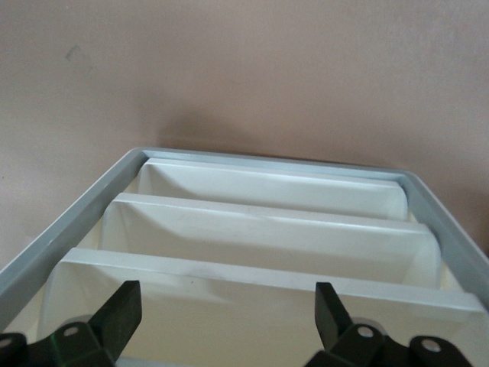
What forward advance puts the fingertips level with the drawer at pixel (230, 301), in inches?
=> 0.4 inches.
